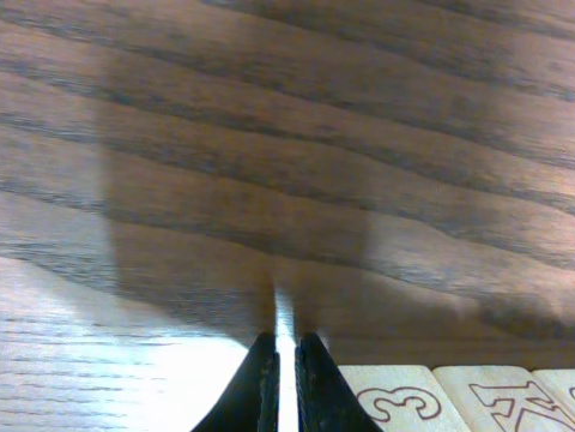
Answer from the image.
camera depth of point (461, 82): 84 mm
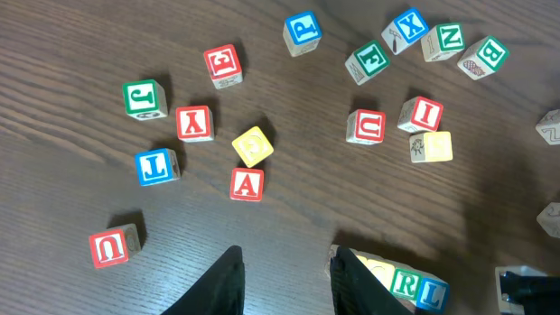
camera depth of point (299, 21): 292 mm
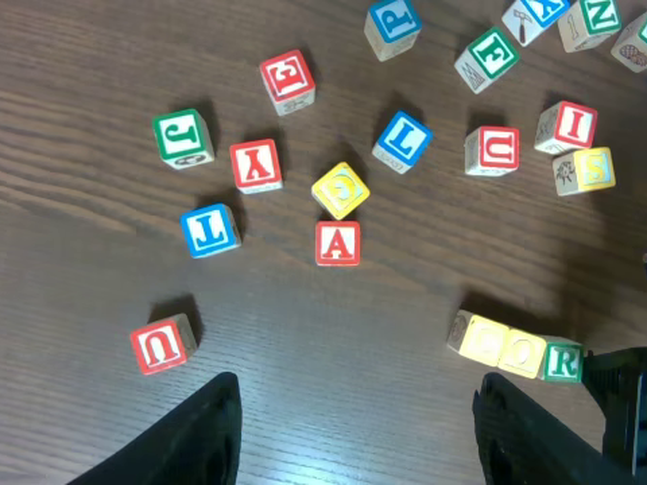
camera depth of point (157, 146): 330 mm
